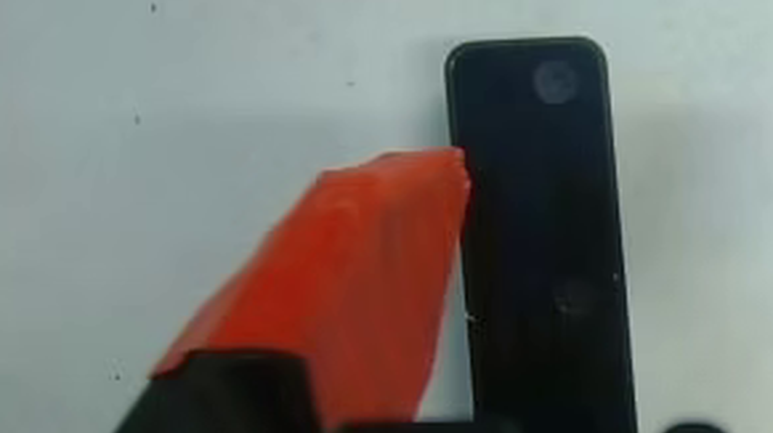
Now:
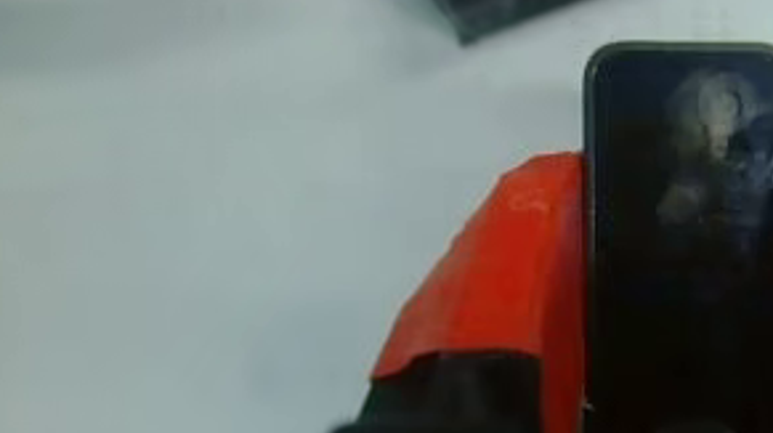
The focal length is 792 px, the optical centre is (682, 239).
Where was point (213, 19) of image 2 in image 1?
out of view
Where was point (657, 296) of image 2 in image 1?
out of view
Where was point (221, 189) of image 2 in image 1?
out of view
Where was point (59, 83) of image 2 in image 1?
out of view
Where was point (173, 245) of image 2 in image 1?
out of view
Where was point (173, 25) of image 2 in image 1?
out of view
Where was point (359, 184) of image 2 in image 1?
out of view
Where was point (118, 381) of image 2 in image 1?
out of view
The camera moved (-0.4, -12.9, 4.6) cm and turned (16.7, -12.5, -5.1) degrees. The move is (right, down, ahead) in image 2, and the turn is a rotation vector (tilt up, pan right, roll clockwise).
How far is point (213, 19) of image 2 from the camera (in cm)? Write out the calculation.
In image 1: out of view, so can't triangulate
Depth by eye ≈ 17.8 cm
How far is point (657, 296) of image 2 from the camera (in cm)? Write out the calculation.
In image 1: out of view, so can't triangulate
Depth by eye ≈ 11.3 cm
